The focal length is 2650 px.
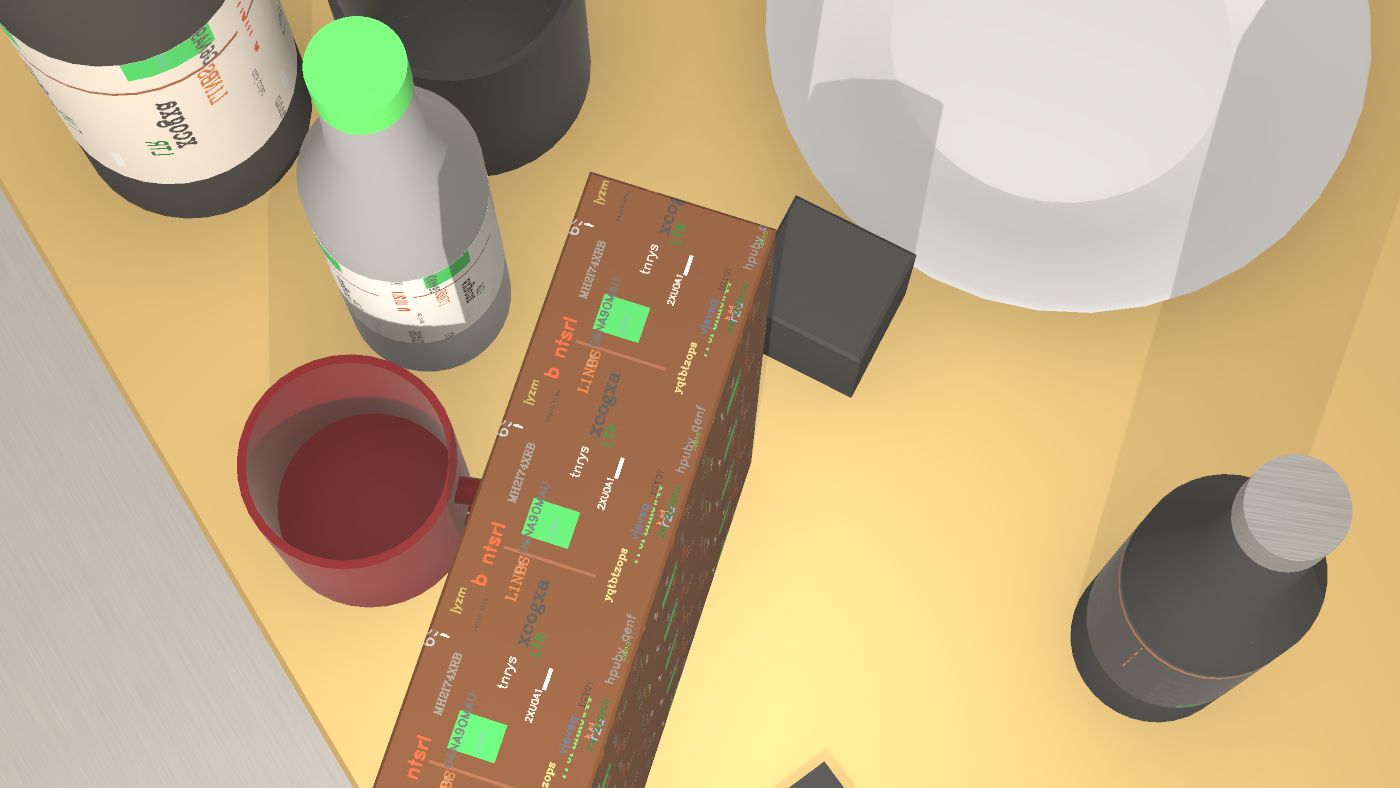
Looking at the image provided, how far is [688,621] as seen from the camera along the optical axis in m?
0.878

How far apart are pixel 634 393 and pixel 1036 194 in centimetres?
34.3

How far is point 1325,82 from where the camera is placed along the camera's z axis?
98.5 cm

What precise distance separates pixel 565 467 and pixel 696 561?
14.1cm

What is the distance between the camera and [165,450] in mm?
966

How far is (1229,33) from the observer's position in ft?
3.295

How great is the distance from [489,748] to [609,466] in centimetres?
7.8

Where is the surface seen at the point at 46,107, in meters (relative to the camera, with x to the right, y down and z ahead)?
(-0.246, -0.108, 0.999)

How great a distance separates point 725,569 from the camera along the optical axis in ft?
3.139

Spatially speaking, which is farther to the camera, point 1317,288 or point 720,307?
point 1317,288

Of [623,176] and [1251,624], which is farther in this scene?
[623,176]

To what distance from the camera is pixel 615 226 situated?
69.6 centimetres

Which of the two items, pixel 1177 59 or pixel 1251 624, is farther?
pixel 1177 59

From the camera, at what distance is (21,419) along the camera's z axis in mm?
1756

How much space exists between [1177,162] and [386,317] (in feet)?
0.998

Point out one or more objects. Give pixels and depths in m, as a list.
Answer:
- block (831,295): 0.928 m

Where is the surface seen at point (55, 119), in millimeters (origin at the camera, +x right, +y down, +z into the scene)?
(-243, -103, 998)

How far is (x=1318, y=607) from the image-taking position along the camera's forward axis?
81.1 cm
